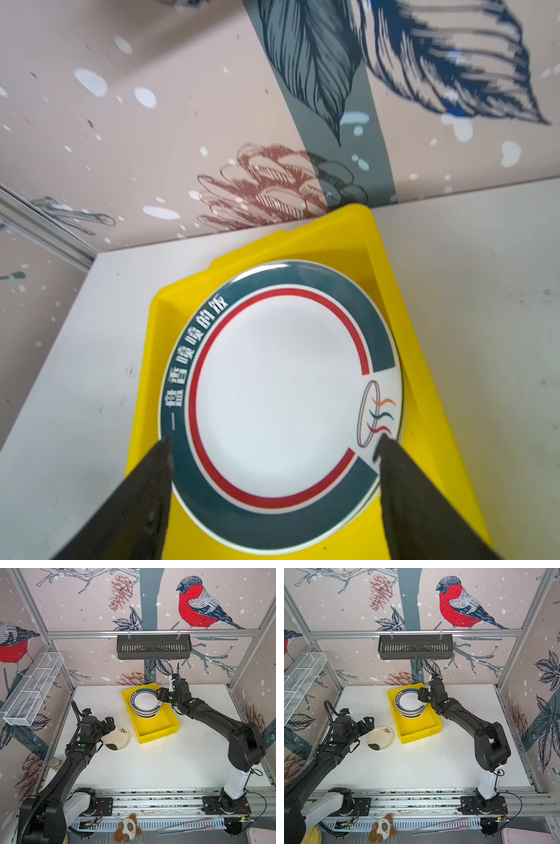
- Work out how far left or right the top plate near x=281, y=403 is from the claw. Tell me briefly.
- Something like 0.006 m to the right.
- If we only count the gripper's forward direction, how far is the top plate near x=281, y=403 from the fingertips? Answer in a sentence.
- I'd say 0.123 m.
